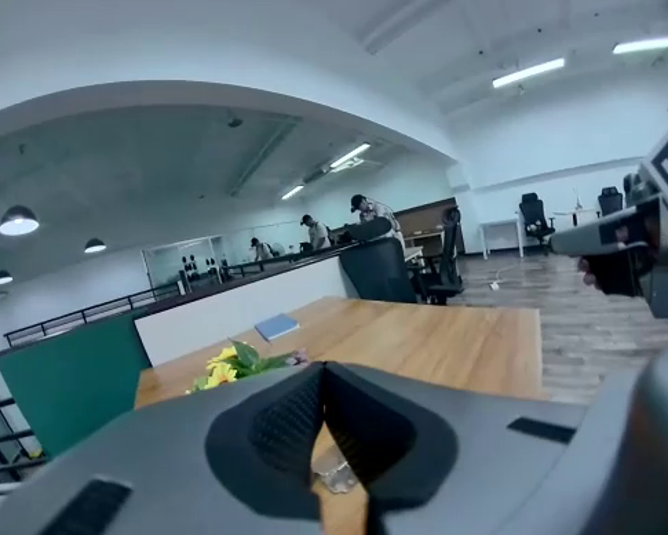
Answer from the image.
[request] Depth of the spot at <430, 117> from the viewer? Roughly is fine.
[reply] 3.0 meters
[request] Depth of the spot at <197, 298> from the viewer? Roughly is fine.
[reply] 0.8 meters
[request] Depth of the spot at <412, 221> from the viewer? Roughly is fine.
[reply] 5.1 meters
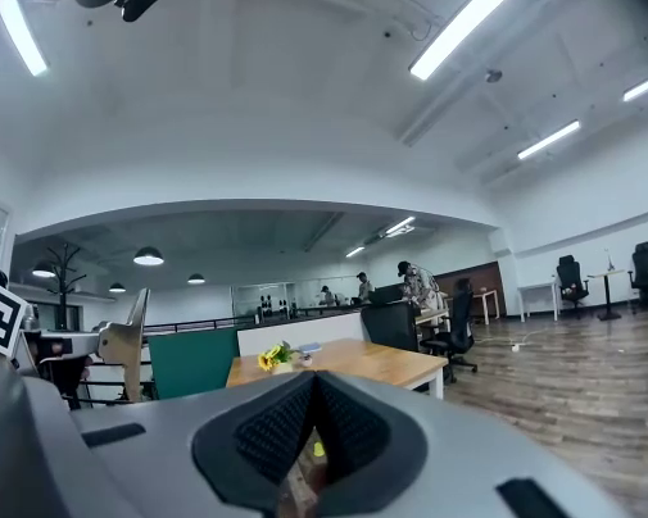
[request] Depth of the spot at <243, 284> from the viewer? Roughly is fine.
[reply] 5.7 meters
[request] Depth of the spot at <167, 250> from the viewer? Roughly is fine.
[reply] 5.0 meters
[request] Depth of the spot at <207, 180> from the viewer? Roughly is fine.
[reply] 1.6 meters
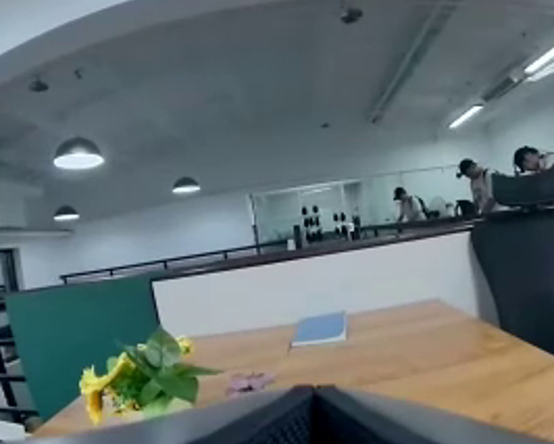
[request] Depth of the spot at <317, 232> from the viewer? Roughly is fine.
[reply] 5.4 meters
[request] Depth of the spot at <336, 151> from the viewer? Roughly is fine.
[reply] 5.4 meters
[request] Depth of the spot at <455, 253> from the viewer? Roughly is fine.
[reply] 1.0 meters
